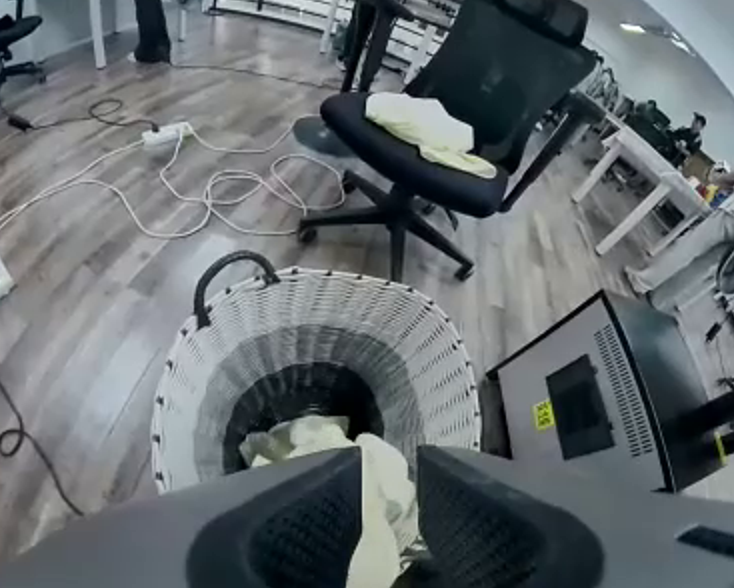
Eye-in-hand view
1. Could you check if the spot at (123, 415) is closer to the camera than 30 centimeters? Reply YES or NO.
NO
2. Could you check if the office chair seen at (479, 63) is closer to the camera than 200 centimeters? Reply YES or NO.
YES
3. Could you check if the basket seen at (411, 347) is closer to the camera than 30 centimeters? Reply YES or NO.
NO
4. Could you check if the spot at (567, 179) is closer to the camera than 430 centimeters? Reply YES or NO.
YES
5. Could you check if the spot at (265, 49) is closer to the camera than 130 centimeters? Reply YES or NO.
NO
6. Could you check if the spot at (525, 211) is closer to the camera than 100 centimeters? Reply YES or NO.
NO
